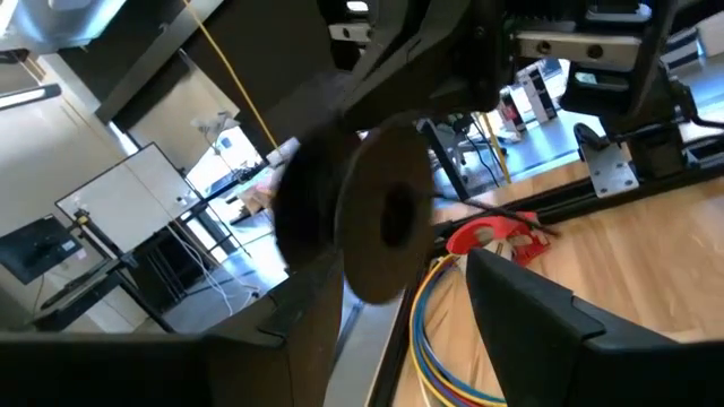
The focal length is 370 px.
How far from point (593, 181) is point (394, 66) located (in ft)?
1.659

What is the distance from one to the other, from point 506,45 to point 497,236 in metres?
0.386

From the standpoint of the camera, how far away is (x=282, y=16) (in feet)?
10.613

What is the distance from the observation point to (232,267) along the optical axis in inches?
177.40

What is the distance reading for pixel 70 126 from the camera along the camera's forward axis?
11.884ft

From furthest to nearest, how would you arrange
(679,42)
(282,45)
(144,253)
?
(144,253), (282,45), (679,42)

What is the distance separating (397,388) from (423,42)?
424 millimetres

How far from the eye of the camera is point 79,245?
2.638 metres

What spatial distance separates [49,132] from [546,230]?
14.772 ft

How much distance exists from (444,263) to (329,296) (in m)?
0.536

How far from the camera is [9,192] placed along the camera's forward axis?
321.6 cm

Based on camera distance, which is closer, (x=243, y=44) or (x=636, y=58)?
(x=636, y=58)

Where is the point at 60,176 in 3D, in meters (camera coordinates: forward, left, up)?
(3.501, 2.951, 0.292)

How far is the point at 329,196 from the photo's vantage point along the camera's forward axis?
133mm

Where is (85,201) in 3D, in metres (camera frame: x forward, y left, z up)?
(3.488, 2.699, 0.051)

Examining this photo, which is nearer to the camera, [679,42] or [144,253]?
[679,42]

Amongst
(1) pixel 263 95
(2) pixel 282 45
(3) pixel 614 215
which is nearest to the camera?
(3) pixel 614 215

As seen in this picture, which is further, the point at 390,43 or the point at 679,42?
the point at 679,42

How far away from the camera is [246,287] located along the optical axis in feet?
12.026

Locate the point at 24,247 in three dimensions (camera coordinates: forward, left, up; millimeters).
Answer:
(2343, 2208, -259)

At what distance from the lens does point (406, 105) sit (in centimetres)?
16.2

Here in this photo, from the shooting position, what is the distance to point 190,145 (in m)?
3.978

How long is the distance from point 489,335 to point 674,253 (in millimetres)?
433
